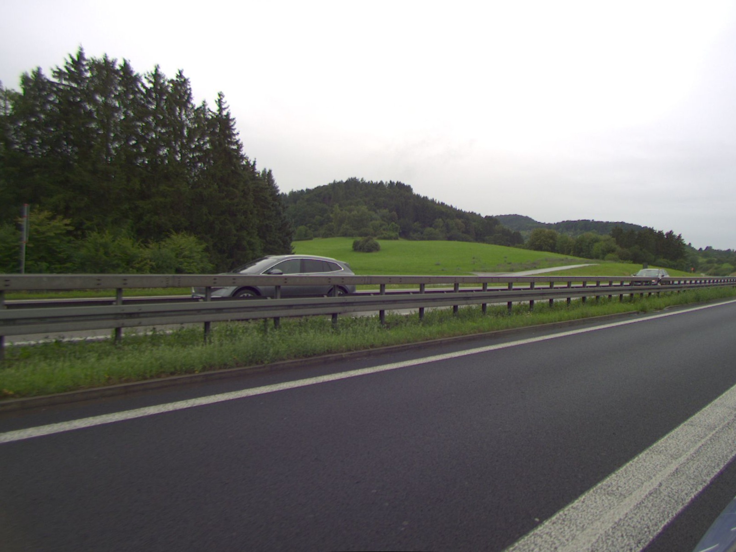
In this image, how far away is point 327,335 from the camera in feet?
27.7

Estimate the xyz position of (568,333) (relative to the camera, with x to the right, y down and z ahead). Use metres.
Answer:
(4.93, 1.36, 11.05)

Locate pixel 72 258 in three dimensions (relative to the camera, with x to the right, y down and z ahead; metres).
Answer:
(-19.09, -1.09, 30.22)

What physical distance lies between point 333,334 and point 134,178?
134 feet

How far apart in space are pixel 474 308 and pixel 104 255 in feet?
92.6

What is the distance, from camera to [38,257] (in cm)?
2945

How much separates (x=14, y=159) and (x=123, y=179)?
8.99m

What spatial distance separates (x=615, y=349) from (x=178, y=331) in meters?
7.97

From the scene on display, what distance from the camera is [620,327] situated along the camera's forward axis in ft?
39.5

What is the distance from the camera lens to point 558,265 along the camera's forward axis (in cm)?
7457

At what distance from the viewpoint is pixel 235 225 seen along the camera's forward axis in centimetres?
4977

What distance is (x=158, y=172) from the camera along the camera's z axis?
142 feet

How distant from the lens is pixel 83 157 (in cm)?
4290

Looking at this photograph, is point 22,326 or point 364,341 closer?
point 22,326

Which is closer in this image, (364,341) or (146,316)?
(146,316)

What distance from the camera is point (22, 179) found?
140 ft

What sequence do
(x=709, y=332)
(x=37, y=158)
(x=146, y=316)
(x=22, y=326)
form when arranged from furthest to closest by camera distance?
1. (x=37, y=158)
2. (x=709, y=332)
3. (x=146, y=316)
4. (x=22, y=326)

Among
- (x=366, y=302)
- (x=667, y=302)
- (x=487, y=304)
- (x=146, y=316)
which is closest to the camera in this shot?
(x=146, y=316)

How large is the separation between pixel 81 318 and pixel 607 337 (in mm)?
10201

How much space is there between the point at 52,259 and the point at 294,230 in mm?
50019

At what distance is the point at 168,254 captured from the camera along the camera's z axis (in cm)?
3408

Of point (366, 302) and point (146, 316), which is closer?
point (146, 316)

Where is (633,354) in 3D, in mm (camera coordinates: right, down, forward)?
(4791, 1368, 8080)
